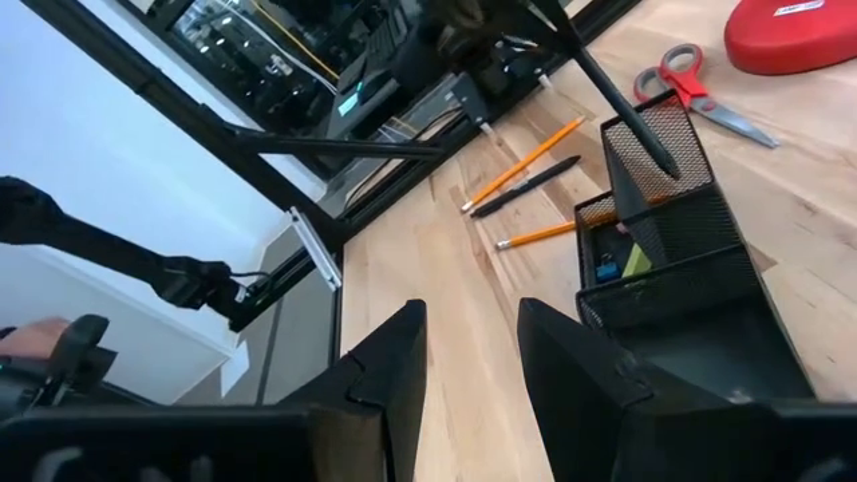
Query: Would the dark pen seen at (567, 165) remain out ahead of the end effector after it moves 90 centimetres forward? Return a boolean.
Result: False
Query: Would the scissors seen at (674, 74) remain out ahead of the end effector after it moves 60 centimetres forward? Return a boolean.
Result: False
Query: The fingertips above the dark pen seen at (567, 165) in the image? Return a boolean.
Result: False
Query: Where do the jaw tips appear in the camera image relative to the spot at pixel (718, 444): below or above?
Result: Above
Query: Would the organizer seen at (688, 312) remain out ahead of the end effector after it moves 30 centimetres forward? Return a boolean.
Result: False
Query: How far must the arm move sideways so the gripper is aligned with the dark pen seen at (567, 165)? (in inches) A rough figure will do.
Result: Right 5 inches
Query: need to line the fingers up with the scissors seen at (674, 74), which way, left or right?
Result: Right
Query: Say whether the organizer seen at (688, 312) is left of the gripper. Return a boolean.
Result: False
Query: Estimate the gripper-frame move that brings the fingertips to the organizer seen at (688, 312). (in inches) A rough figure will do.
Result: Right 6 inches, down 4 inches, forward 6 inches
